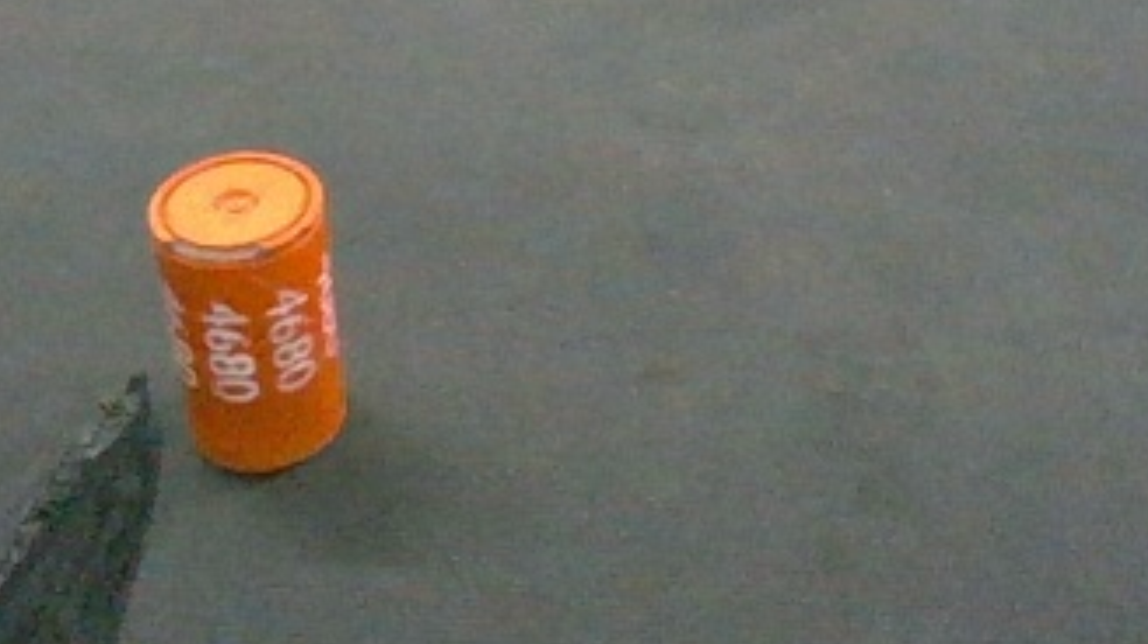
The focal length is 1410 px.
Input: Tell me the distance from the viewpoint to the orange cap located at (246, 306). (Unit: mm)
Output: 365 millimetres
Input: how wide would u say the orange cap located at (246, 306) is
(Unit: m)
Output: 0.043 metres
